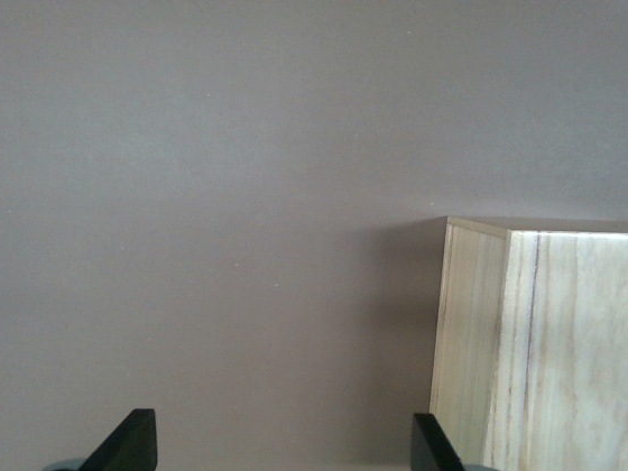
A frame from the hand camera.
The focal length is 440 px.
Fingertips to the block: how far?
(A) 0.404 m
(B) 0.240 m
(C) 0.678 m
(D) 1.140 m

A

